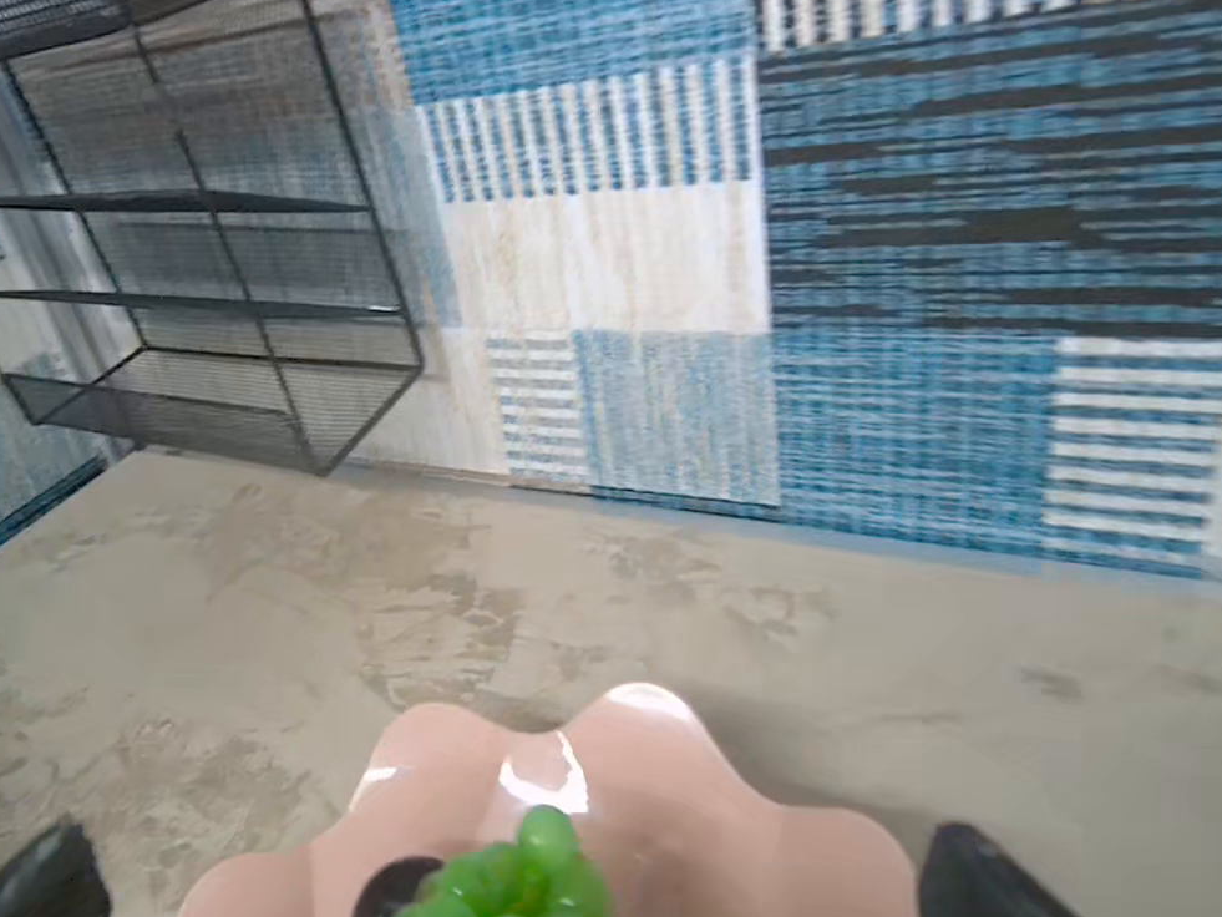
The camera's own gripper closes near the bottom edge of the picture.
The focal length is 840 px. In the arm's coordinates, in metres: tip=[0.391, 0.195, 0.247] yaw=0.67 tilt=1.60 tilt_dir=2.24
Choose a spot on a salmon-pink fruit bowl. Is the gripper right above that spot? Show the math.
Salmon-pink fruit bowl: pixel (767, 893)
Going straight down, the gripper lands: below the picture
Offset right in the picture ≈ 0.053 m
Offset up in the picture ≈ 0.129 m
Picture right, in the arm's axes = (cos(yaw), sin(yaw)) = (cos(0.67), sin(0.67)) = (0.784, 0.621)
Picture up, in the arm's axes = (-sin(yaw), cos(yaw)) = (-0.621, 0.784)
Move = offset right × picture right + offset up × picture up = 0.053 × (0.784, 0.621) + 0.129 × (-0.621, 0.784) = (-0.039, 0.134) m
New position = tip + move = (0.391, 0.195) + (-0.039, 0.134) = (0.352, 0.329) m
Distance to move = √((-0.039)² + 0.134²) = 0.140 m
Lined up (within 0.02 m)? 0.140 ≥ 0.02, so no
